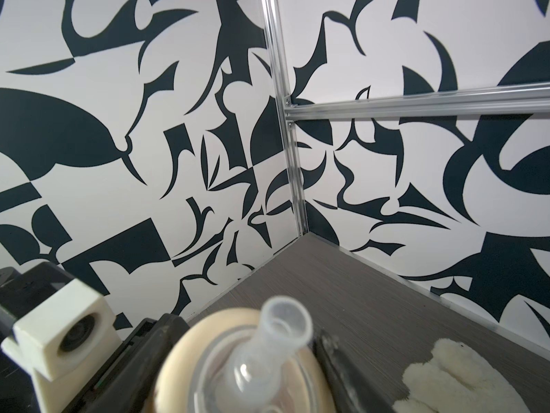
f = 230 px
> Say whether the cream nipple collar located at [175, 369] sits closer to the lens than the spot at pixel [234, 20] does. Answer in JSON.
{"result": true}
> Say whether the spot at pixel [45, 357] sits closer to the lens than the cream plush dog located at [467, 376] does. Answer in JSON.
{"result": true}
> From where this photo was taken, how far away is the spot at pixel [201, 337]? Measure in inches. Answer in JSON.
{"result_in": 3.2}
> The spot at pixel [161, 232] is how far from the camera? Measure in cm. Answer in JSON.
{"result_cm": 58.1}
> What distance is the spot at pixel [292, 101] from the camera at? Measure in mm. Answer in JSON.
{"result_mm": 701}
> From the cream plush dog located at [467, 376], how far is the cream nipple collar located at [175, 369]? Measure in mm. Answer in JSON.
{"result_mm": 432}
